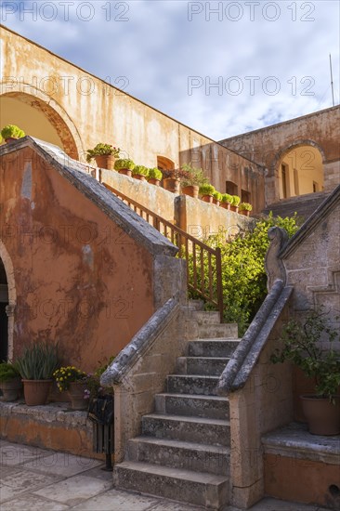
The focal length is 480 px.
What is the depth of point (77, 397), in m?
5.773
